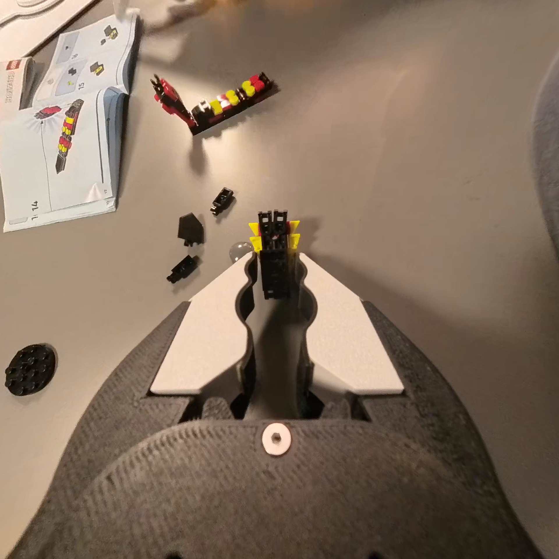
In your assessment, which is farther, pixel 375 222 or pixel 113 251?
pixel 113 251

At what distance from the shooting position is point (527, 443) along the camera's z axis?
112 millimetres

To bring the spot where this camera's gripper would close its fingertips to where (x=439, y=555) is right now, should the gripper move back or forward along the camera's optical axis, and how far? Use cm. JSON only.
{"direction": "back", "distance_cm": 11.5}

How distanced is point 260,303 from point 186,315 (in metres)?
0.068

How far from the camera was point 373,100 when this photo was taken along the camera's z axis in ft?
0.615

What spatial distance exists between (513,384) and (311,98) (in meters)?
0.239

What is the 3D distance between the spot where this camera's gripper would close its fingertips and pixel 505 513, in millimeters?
130

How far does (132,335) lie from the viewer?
0.156m

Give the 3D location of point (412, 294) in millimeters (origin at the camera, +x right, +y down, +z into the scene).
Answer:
(79, 9, 140)

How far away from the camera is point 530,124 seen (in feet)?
0.532

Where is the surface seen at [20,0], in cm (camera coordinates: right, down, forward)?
(-33.0, -35.6, 29.9)

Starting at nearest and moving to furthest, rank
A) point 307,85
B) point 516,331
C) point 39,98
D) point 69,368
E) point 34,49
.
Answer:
point 516,331
point 69,368
point 307,85
point 39,98
point 34,49

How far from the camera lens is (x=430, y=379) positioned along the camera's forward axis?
0.067 meters

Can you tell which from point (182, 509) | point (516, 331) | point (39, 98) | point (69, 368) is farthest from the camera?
point (39, 98)

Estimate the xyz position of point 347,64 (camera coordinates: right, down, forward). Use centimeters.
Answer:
(5.9, -18.6, 20.3)

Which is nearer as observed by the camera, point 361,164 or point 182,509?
point 182,509

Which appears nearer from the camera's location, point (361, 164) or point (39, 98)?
point (361, 164)

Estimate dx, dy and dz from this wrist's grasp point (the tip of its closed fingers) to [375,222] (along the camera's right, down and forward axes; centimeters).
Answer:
(6.4, -2.3, 0.5)

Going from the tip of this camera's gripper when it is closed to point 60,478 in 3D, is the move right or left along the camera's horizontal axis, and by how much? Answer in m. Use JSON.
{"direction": "left", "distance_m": 0.044}

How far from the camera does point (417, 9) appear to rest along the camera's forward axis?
0.211 meters

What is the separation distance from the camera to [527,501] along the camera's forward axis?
0.106 meters

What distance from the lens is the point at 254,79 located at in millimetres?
197

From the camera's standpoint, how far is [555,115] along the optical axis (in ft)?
0.530

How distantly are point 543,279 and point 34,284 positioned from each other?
33.8 centimetres

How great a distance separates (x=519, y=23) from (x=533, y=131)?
0.368 ft

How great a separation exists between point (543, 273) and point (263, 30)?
1.020 ft

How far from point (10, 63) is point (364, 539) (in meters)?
0.467
